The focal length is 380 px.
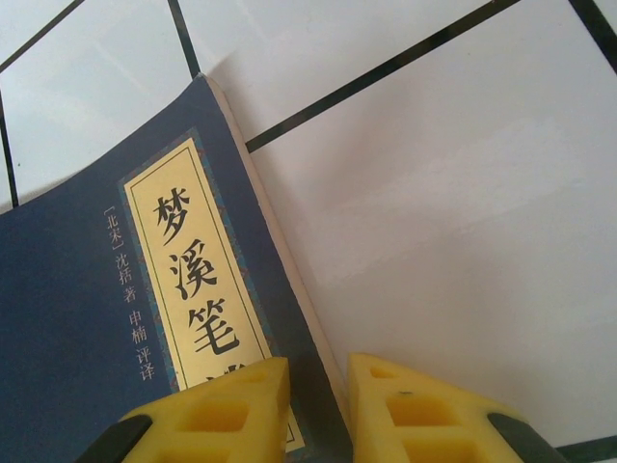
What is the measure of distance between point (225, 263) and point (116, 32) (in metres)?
0.110

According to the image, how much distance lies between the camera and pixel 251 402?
6.9 cm

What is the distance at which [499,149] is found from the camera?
91mm

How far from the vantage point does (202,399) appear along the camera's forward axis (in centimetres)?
7.0

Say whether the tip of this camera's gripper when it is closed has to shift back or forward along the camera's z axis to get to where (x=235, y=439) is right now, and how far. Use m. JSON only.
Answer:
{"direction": "back", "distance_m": 0.035}

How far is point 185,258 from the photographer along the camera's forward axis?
11.2 centimetres

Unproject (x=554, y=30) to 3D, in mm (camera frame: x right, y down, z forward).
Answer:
(58, -48, 89)

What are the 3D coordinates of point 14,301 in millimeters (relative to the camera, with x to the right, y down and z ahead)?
(-112, 25, 144)

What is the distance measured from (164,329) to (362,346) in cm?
5.8

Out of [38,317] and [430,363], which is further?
[38,317]

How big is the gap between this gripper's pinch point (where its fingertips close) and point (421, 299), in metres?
0.032

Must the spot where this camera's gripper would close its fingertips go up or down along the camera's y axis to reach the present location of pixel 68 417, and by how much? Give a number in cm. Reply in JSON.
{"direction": "down", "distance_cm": 2.7}

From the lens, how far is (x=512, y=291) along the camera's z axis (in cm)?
8.7

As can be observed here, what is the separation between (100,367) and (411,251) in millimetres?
105

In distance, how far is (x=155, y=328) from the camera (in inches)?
4.48

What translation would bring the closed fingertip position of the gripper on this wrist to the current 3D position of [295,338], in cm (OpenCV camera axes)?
(-0.5, -0.9, 0.3)

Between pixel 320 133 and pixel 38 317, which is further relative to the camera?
pixel 38 317

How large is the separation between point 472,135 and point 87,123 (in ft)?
0.459

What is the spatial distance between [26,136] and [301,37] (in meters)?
0.129

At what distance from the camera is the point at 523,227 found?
3.43 inches

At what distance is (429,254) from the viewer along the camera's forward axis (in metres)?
0.094

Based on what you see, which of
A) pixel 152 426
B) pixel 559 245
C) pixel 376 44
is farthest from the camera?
pixel 376 44

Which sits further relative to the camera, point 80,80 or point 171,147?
point 80,80

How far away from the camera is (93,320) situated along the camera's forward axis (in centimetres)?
12.6

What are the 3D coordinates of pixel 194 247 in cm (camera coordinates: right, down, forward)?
(-3.3, 0.3, 11.1)

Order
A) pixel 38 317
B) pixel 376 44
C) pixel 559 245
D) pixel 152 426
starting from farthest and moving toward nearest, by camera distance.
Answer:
pixel 38 317
pixel 376 44
pixel 559 245
pixel 152 426

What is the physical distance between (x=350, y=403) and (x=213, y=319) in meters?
0.044
